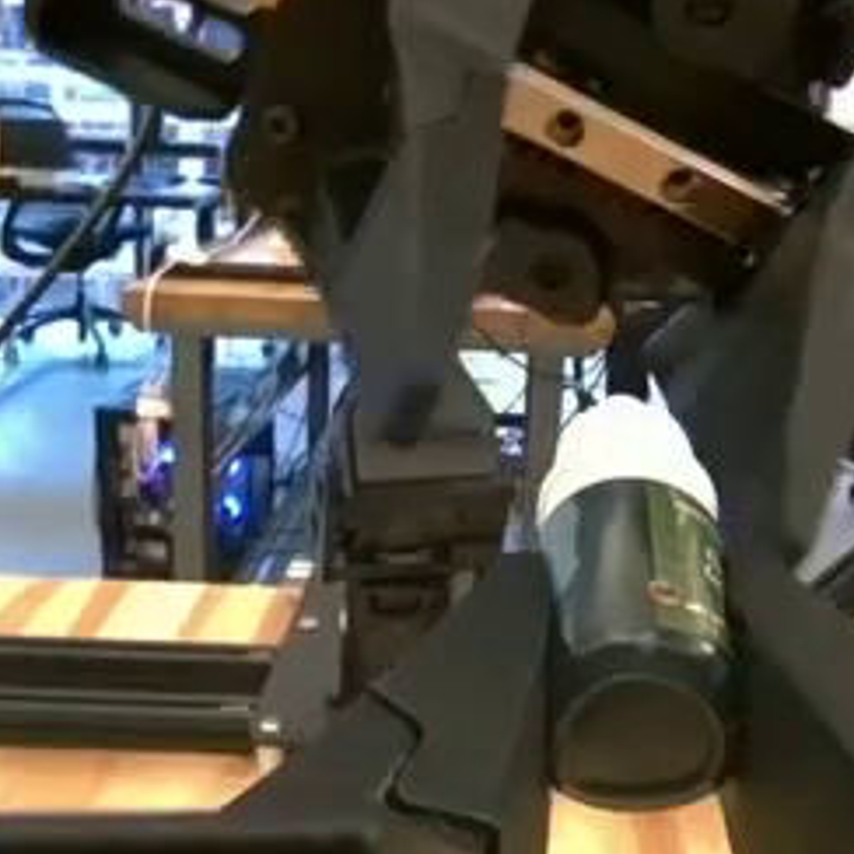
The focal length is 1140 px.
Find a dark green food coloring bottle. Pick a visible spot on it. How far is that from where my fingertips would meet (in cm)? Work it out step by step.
Where the fingertips would meet: at (640, 607), depth ≈ 11.0 cm
Dark green food coloring bottle: at (635, 610), depth ≈ 8.8 cm
Ahead = object depth − fingertip depth = 8.8 − 11.0 = -2.2 cm
Right of the fingertips ≈ -0.2 cm
Down from the fingertips ≈ -0.3 cm
Total distance = √(ahead² + right² + down²) = √((-2.2)² + (-0.2)² + (-0.3)²) = 2.2 cm
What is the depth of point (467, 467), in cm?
48.7
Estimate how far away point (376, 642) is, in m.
0.522
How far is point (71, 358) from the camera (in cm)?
474.5
